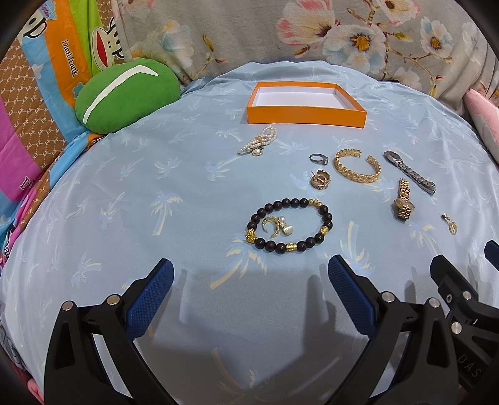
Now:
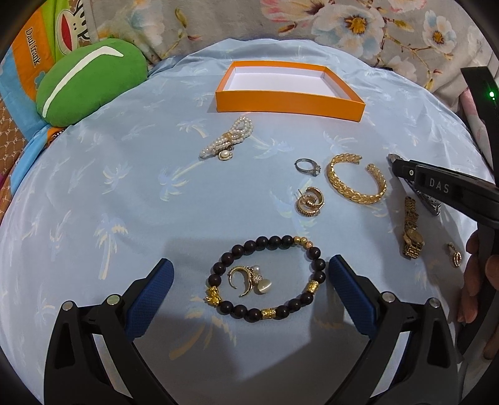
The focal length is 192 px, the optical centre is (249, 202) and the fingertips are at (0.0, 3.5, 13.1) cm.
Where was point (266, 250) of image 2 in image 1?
[290, 208]
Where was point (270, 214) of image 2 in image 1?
[291, 188]
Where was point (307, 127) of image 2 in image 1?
[319, 132]
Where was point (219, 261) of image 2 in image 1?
[255, 213]
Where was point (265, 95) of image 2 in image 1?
[286, 109]
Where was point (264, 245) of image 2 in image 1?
[287, 204]
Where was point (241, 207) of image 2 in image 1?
[270, 183]
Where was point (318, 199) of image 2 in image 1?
[326, 178]
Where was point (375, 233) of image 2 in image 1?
[372, 202]
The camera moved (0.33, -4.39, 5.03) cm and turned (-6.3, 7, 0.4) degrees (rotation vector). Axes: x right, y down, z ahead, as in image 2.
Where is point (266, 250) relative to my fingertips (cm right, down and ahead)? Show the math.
Same point in image 1: (290, 208)
Lens distortion: small
Without the rotation = (290, 208) rotated by (6.3, -7, -0.4) degrees = (266, 187)
Parallax in y = 187 - 250 = -63 px
Pixels from centre = 187 - 202 = -15 px
Depth = (focal length * move down - pixels from centre * move ahead) / parallax = (192 * (-4.39) - (-15) * 5.03) / (-63) = (-842.88 - (-75.45)) / (-63) = -767.43 / (-63) = 12.2 cm
Right of the camera = (x - centre x) * depth / focal length = (266 - 249) * 12.2 / 192 = 1.1 cm
Down from the camera = (y - centre y) * depth / focal length = (250 - 202) * 12.2 / 192 = 3.0 cm
From the fingertips = (right, down, depth) - fingertips = (1.1, 3.0, 12.2) - (0.0, 3.5, 13.1) = (1.1, -0.5, -0.9) cm
If I closed now, would that point be between the fingertips? yes
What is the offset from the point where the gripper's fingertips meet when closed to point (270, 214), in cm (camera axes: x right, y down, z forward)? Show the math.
Same point in image 1: (291, 188)
Lens distortion: small
Without the rotation = (291, 188) rotated by (6.3, -7, -0.4) degrees = (267, 167)
Parallax in y = 167 - 214 = -47 px
Pixels from centre = 167 - 202 = -35 px
Depth = (focal length * move down - pixels from centre * move ahead) / parallax = (192 * (-4.39) - (-35) * 5.03) / (-47) = (-842.88 - (-176.05)) / (-47) = -666.83 / (-47) = 14.2 cm
Right of the camera = (x - centre x) * depth / focal length = (270 - 249) * 14.2 / 192 = 1.6 cm
Down from the camera = (y - centre y) * depth / focal length = (214 - 202) * 14.2 / 192 = 0.9 cm
From the fingertips = (right, down, depth) - fingertips = (1.6, 0.9, 14.2) - (0.0, 3.5, 13.1) = (1.6, -2.6, 1.1) cm
If I closed now, would that point be between the fingertips? no
